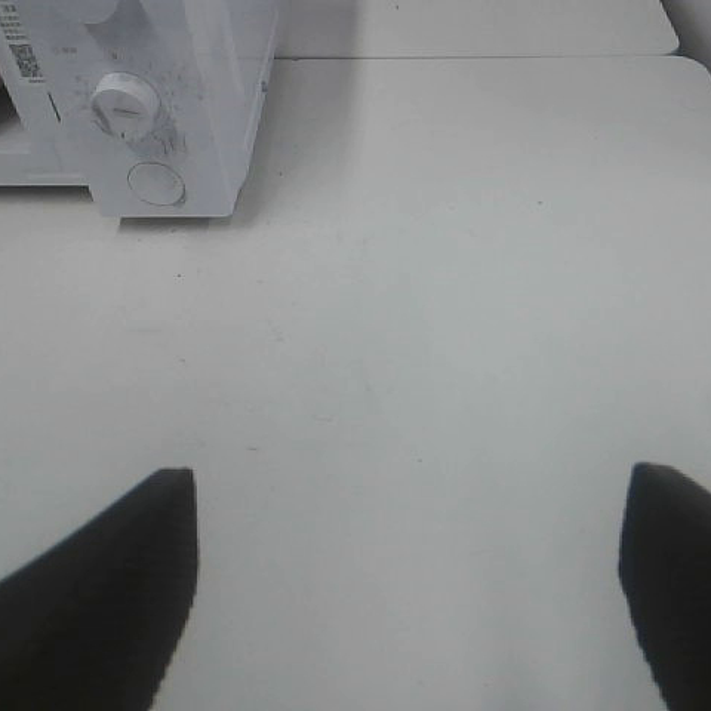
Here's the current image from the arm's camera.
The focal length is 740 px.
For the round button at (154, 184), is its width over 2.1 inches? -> no
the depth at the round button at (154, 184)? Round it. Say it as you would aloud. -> twenty inches
